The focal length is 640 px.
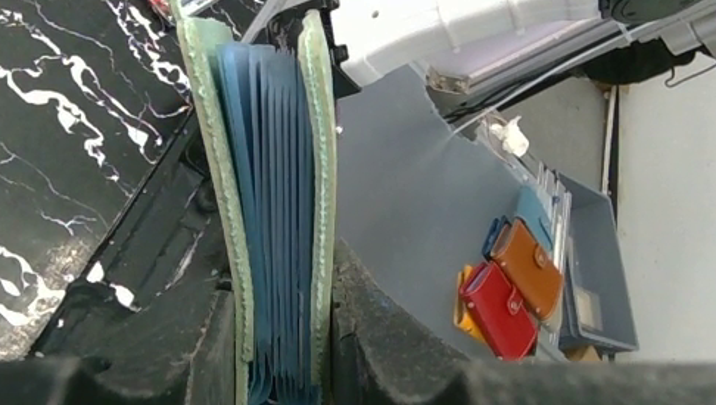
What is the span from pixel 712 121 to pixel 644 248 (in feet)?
2.25

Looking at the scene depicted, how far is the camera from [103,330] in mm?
465

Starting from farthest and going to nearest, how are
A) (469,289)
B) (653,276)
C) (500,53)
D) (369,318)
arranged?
(653,276)
(500,53)
(469,289)
(369,318)

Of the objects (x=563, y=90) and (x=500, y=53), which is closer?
(x=500, y=53)

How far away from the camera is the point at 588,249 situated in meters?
2.69

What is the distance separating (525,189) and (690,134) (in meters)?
2.46

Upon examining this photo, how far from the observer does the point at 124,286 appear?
0.48 m

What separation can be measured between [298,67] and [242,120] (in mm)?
13

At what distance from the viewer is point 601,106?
3.56m

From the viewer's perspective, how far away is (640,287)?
277.2cm

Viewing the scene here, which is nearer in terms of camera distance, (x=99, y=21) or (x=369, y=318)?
(x=369, y=318)

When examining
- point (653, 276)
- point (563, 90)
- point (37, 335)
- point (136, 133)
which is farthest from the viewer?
point (563, 90)

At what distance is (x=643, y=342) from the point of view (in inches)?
103.14

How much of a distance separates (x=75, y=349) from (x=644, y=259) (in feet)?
9.09

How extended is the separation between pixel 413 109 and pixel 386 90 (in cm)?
4.9

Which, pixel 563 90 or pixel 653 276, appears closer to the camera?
pixel 653 276

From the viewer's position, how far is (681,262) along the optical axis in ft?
8.88

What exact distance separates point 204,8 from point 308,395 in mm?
564

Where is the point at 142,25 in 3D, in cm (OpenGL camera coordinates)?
(-20.0, 16.3, -56.2)

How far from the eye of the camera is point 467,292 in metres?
0.77

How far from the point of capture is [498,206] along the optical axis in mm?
909

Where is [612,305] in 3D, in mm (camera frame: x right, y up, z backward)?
(965, -390, -2576)

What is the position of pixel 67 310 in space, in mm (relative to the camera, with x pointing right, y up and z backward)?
(-211, -78, -449)
